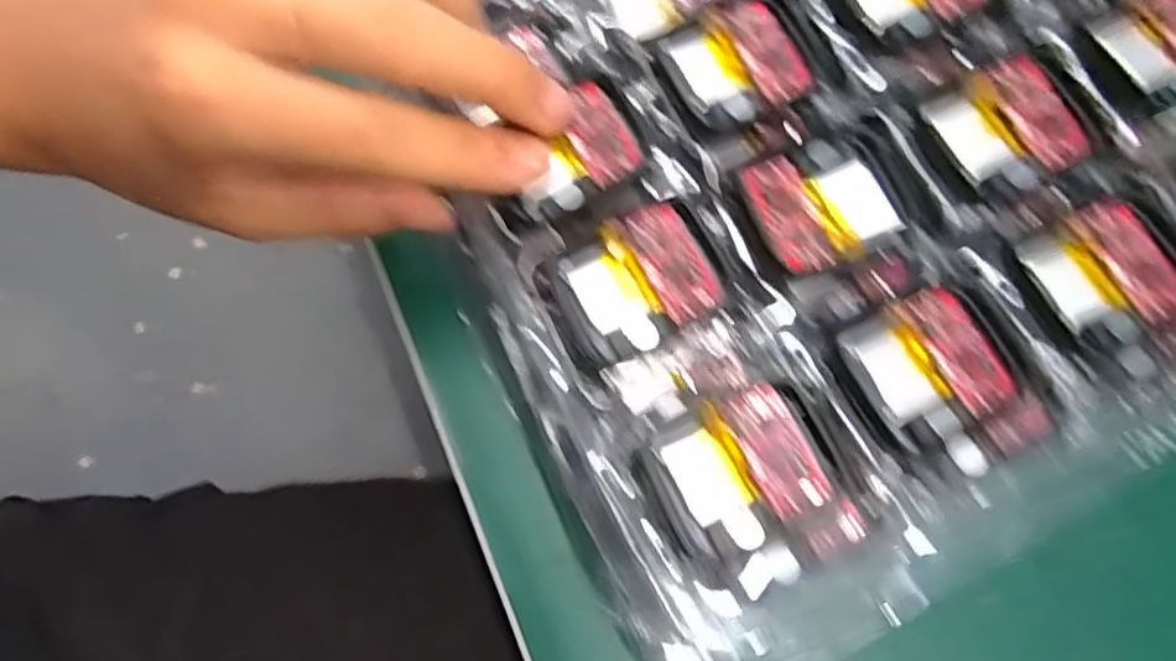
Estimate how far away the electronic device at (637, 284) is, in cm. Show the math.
Edge pixels: (565, 325), (702, 242)
True size ≈ 4.2 cm
Size in the image = √((702 − 565)² + (325 − 242)²) = 160 px
Focal length ≈ 730 px
Distance from the camera = focal length × true size / size in the image = 730 × 4.2 / 160 = 19.2 cm
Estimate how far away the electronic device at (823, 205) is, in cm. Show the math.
Edge pixels: (755, 225), (896, 169)
True size ≈ 4.0 cm
Size in the image = √((896 − 755)² + (225 − 169)²) = 152 px
Distance from the camera = focal length × true size / size in the image = 730 × 4.0 / 152 = 19.2 cm
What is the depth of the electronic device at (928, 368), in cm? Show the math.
Edge pixels: (850, 392), (983, 323)
True size ≈ 3.7 cm
Size in the image = √((983 − 850)² + (392 − 323)²) = 150 px
Distance from the camera = focal length × true size / size in the image = 730 × 3.7 / 150 = 18.0 cm
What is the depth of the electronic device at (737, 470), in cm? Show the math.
Edge pixels: (667, 517), (806, 428)
True size ≈ 4.0 cm
Size in the image = √((806 − 667)² + (517 − 428)²) = 165 px
Distance from the camera = focal length × true size / size in the image = 730 × 4.0 / 165 = 17.7 cm
